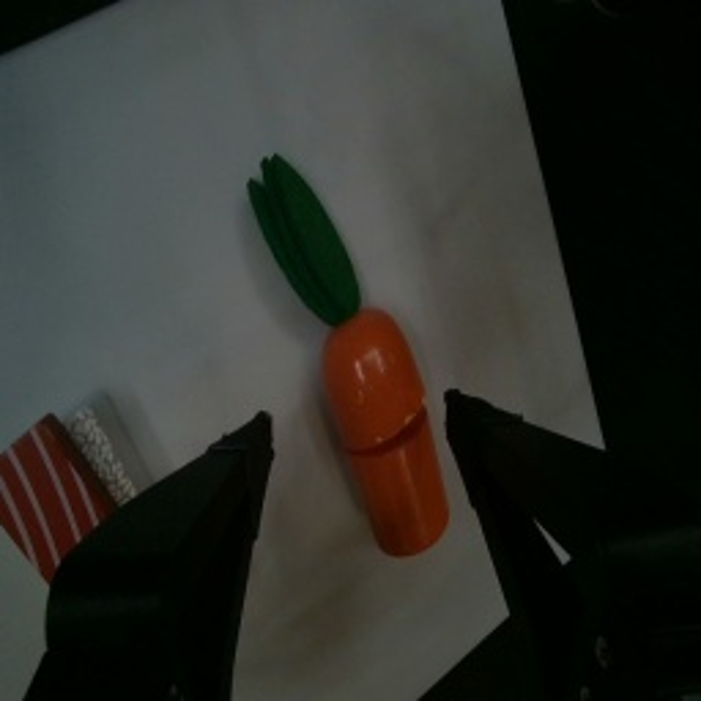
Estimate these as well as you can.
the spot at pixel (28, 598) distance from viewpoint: 6.4 inches
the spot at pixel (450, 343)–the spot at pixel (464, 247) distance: 1.3 inches
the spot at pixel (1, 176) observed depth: 5.8 inches
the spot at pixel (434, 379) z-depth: 7.5 inches
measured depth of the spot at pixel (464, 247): 7.4 inches
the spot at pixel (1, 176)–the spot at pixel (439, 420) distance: 7.1 inches
